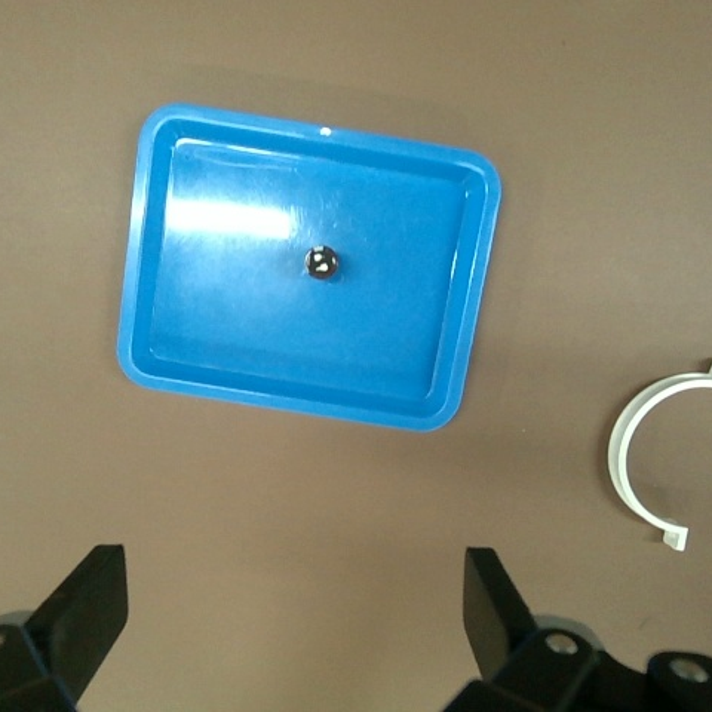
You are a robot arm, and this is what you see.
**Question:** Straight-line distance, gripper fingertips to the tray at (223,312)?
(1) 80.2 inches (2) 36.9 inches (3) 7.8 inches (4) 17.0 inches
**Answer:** 4

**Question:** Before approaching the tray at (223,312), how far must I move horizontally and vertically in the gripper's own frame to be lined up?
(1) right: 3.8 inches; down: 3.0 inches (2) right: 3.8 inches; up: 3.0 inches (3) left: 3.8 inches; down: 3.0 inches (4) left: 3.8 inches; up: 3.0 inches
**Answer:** 4

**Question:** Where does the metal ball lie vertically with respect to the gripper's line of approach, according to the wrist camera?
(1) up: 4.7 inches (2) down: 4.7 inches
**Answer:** 1

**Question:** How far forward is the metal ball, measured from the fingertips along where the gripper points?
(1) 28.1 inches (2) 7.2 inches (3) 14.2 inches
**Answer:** 3

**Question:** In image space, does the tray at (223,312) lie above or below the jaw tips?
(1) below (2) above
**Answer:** 2

